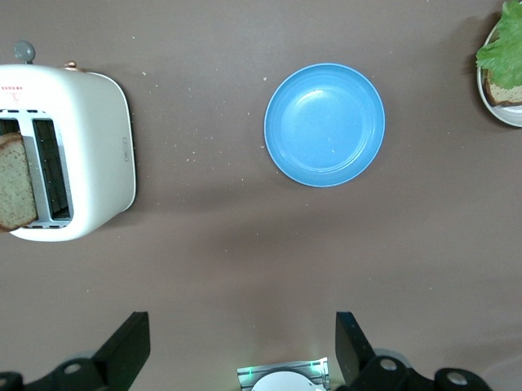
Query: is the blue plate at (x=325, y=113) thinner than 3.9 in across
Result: No.
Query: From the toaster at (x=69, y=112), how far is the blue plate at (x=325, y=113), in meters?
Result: 0.370 m.
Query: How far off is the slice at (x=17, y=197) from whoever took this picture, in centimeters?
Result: 37.5 cm.
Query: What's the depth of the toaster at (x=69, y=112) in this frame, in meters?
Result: 0.372 m.
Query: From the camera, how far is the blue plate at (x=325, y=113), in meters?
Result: 0.528 m.
